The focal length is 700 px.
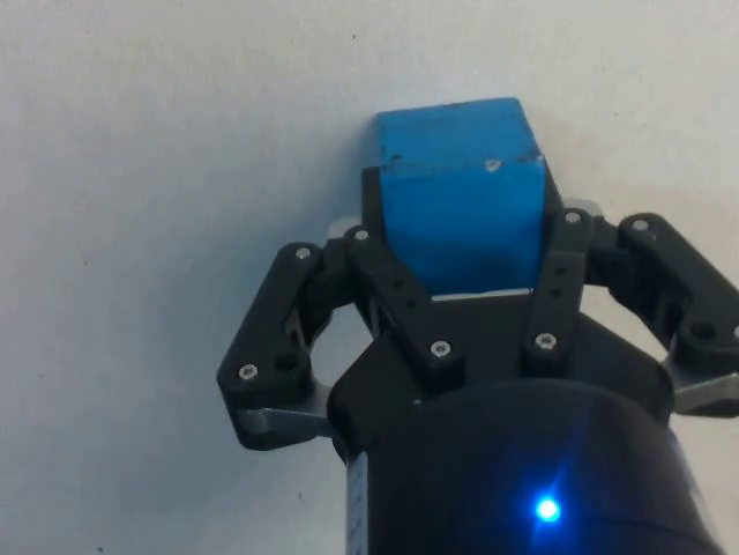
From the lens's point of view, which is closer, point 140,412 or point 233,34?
point 233,34

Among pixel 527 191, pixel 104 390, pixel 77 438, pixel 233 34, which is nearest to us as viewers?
pixel 527 191

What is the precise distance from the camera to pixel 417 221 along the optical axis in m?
0.209

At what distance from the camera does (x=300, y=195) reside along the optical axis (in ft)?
0.899

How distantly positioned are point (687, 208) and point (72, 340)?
0.882 feet

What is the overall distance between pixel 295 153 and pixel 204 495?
0.219 meters

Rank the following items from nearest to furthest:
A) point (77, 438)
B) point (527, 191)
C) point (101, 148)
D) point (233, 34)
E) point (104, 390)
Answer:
point (527, 191), point (233, 34), point (101, 148), point (104, 390), point (77, 438)

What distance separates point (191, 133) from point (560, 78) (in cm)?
13.3

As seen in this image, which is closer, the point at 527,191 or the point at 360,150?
the point at 527,191

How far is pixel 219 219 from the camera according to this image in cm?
28.1

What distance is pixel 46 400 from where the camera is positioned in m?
0.344

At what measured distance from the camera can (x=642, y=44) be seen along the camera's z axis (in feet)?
0.782

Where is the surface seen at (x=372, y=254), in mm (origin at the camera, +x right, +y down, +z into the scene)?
(0, -9, 187)

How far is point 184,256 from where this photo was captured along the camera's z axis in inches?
11.49

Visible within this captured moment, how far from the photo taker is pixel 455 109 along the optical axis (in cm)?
24.3

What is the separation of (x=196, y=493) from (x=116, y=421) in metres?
0.067

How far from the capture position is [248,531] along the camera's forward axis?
16.26 inches

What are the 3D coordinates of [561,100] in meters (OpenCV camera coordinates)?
(0.067, -0.067, 0.250)

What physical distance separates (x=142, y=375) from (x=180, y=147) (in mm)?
124

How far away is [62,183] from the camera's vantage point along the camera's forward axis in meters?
0.271

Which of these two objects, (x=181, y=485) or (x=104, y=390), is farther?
(x=181, y=485)

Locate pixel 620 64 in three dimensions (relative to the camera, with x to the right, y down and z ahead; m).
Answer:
(0.085, -0.077, 0.242)

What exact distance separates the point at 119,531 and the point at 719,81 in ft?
1.247
